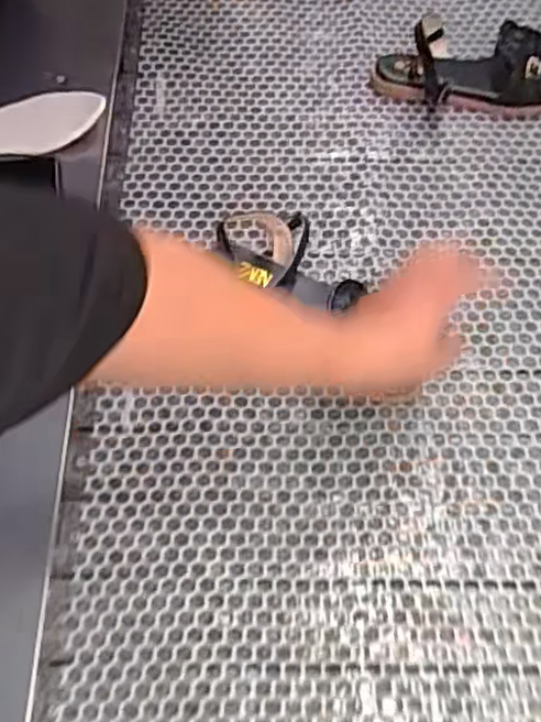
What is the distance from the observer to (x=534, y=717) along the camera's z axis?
0.54 metres

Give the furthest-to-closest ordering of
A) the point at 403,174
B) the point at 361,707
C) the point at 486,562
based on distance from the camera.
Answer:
the point at 403,174, the point at 486,562, the point at 361,707

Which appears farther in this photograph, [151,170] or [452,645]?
[151,170]

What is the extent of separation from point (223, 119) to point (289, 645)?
58.0cm

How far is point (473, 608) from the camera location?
0.58 meters

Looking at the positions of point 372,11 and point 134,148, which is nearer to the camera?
point 134,148

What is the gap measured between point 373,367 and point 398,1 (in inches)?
24.37

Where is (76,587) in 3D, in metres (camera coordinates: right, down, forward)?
(-0.156, 0.181, 0.587)

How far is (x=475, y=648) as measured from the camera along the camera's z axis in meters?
0.57

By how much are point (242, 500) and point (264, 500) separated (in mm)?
19

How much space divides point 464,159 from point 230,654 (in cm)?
57.0

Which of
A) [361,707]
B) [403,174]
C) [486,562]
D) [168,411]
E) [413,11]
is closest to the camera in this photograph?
[361,707]

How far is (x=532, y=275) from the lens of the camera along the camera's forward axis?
74.6 centimetres

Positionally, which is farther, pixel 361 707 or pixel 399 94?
pixel 399 94

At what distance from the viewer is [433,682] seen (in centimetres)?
55.5

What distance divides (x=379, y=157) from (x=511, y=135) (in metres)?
0.15

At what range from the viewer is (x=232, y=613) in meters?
0.57

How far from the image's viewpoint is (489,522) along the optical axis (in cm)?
61.9

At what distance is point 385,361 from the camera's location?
0.54 m

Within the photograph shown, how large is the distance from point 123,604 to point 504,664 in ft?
0.98

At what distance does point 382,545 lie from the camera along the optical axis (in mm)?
609

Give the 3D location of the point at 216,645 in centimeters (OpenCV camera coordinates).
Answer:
(-4.2, 21.9, 56.1)

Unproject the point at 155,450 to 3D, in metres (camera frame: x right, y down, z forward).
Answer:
(-0.100, 0.079, 0.647)
